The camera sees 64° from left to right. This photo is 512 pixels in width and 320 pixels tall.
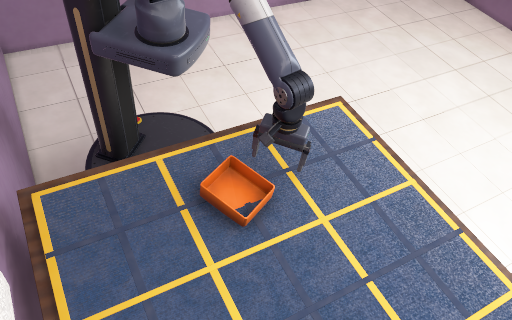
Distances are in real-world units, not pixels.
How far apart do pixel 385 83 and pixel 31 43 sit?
222.3 cm

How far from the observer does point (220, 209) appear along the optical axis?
3.183ft

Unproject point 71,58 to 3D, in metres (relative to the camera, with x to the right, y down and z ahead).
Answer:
(-1.124, -0.618, 2.505)

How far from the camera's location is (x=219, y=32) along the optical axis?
112.89 inches

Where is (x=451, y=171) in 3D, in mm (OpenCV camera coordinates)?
(1052, 62, 2212)

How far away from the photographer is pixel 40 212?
92.4 cm

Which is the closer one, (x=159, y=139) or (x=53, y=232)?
(x=53, y=232)

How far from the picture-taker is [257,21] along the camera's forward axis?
83.9 centimetres

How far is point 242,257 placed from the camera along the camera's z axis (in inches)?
35.56

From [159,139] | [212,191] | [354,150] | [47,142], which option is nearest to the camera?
[212,191]

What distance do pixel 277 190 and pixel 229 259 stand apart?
0.749ft

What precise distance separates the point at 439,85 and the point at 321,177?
79.61 inches

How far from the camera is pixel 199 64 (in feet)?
8.533

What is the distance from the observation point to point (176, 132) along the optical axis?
1.833m

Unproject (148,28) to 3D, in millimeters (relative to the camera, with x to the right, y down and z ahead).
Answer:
(-310, -379, 1185)

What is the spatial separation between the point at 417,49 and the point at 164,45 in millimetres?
2340

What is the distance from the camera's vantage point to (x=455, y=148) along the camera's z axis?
2.336m

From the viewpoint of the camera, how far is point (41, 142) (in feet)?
6.705

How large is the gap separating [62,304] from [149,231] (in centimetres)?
22.0

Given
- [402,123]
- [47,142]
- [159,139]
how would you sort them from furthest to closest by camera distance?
[402,123], [47,142], [159,139]

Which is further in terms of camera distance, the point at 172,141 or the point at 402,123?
the point at 402,123

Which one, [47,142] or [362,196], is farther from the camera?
[47,142]

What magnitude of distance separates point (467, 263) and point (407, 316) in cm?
22.0
